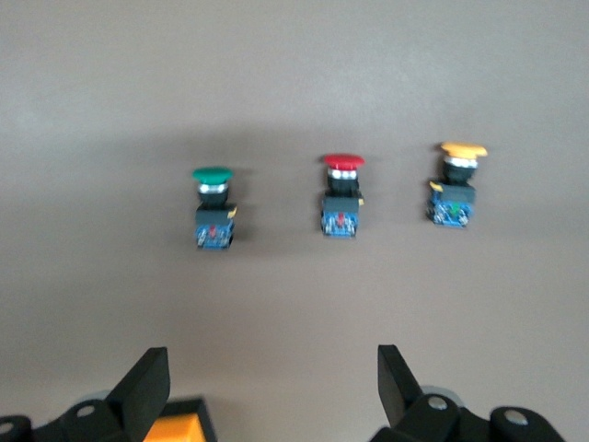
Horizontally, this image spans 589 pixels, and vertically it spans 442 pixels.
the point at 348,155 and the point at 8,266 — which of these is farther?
the point at 8,266

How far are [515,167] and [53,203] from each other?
478 mm

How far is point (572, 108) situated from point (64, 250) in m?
0.539

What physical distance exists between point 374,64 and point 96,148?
0.285m

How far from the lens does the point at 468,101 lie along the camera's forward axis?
13.20 inches

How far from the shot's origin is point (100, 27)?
325 mm

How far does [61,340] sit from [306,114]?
1.276 ft

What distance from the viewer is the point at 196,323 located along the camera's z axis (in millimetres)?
411

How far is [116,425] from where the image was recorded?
9.5cm

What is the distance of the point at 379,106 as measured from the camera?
0.339 metres

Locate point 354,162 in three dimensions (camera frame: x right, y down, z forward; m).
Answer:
(0.053, -0.055, 0.327)

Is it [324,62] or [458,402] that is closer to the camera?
[324,62]

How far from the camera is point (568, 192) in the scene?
35.8 cm

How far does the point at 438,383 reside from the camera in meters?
0.427

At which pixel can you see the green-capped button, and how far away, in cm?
[213, 205], 34.9 cm

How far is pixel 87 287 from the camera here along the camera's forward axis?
402 millimetres

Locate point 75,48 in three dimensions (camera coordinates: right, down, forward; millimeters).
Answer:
(-207, -163, 331)

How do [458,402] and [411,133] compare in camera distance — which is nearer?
[411,133]
